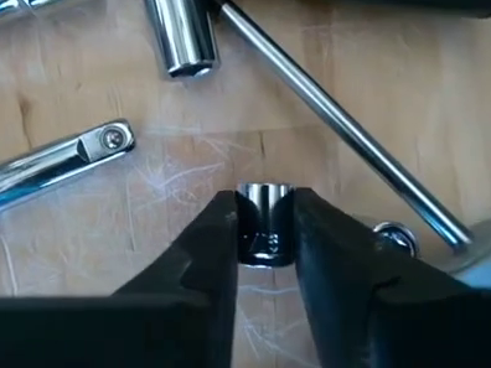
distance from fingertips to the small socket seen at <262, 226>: 1.0cm.
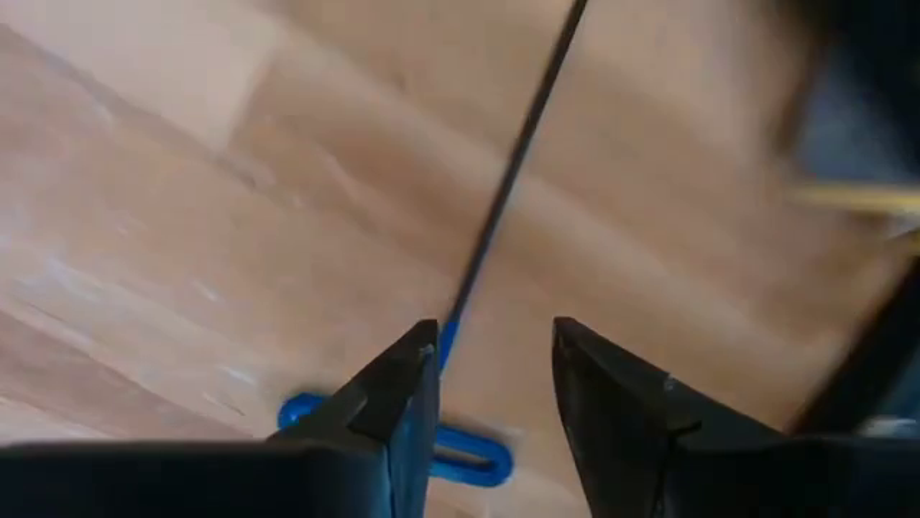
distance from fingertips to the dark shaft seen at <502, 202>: 5.5cm.
